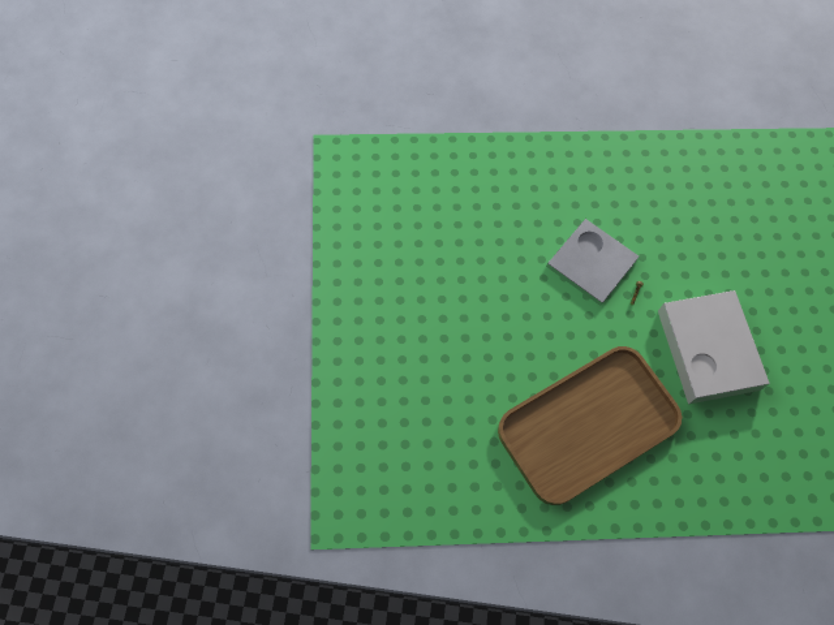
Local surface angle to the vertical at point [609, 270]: 90°
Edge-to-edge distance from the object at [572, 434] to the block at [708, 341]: 1.5 cm
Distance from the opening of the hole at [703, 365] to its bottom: 0.3 cm
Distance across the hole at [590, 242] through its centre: 2.6 cm
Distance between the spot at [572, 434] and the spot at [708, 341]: 15.9 cm
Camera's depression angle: 68°
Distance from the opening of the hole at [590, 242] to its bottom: 0.5 cm
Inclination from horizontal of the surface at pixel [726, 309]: 0°
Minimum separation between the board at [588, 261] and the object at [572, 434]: 4.8 cm
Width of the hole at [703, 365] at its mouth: 2.4 cm
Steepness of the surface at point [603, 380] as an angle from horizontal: 0°
